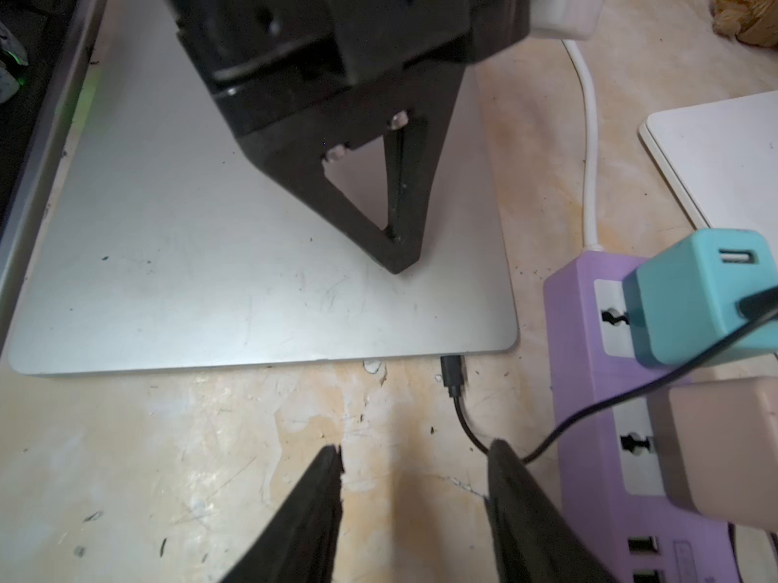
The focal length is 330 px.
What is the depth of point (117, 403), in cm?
13.7
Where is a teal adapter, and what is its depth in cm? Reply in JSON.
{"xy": [698, 298], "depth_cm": 11.6}
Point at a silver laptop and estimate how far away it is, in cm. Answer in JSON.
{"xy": [243, 277], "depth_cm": 15.2}
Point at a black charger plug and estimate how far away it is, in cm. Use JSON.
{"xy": [452, 373], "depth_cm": 15.5}
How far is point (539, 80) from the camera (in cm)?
24.4
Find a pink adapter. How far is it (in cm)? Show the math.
Pixel: (748, 454)
Opposite edges: (736, 523), (770, 377)
Apparent size = √((770 - 736)² + (523 - 377)²) = 150 px
Real size ≈ 4.6 cm
Depth = focal length × real size / apparent size = 330 × 4.6 / 150 = 10.1 cm
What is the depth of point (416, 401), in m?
0.15
